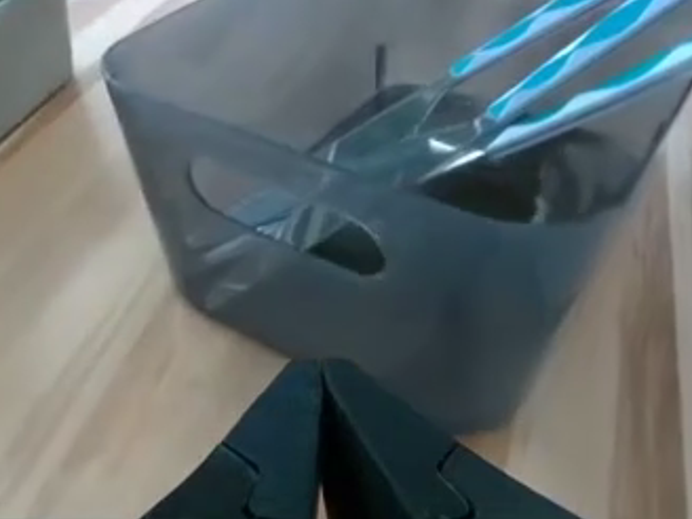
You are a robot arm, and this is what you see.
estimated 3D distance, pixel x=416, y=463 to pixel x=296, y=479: 1.3 cm
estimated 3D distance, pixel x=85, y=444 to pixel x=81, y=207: 11.3 cm
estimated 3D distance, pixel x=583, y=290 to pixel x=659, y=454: 6.3 cm
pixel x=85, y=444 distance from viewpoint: 18.4 cm
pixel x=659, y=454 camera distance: 19.4 cm
